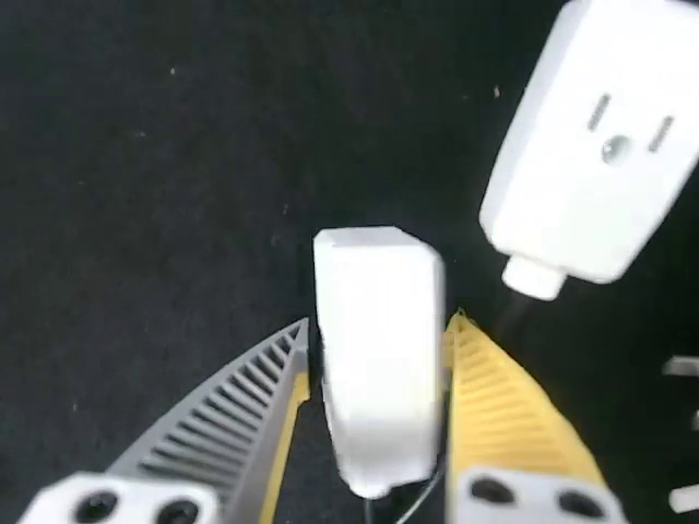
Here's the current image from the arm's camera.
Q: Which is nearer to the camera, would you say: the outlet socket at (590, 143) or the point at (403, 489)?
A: the outlet socket at (590, 143)
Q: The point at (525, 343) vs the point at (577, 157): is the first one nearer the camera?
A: no
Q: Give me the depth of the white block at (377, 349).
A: ~9.5 centimeters
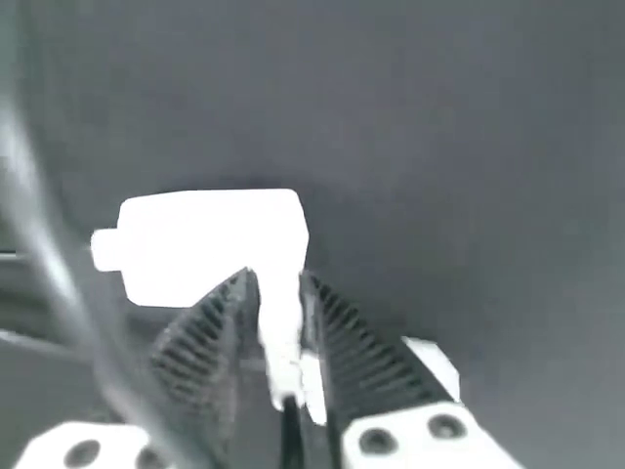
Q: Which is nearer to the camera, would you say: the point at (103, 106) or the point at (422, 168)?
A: the point at (103, 106)
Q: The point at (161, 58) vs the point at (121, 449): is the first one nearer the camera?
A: no
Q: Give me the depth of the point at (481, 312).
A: ~15.6 centimeters
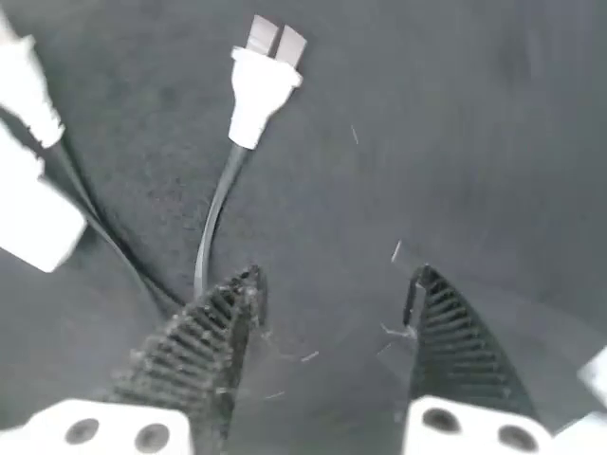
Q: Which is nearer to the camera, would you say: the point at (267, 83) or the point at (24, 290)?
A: the point at (267, 83)
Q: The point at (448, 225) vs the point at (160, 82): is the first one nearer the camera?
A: no
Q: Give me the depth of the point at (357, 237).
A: ~21.8 centimeters
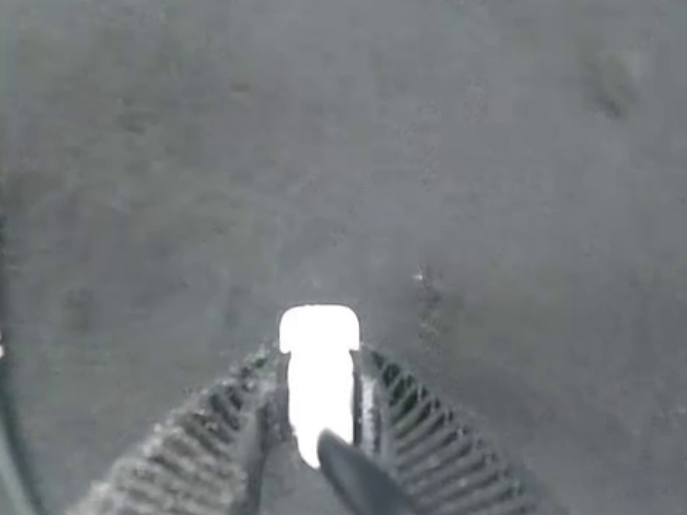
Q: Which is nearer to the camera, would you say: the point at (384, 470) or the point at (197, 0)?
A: the point at (384, 470)
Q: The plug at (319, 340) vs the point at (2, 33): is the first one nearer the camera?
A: yes
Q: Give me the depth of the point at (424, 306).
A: ~17.6 centimeters
